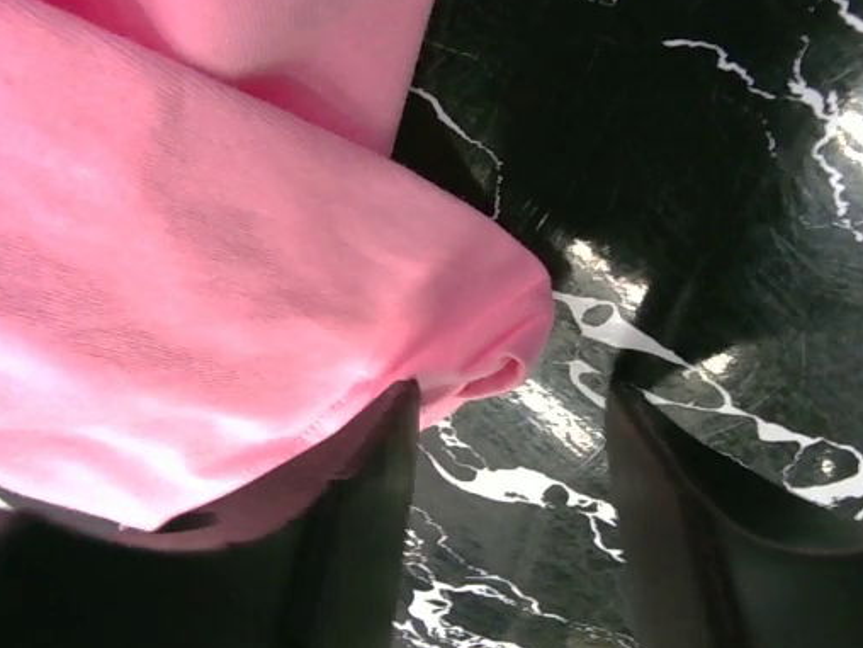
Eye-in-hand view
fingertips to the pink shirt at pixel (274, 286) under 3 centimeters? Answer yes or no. No.
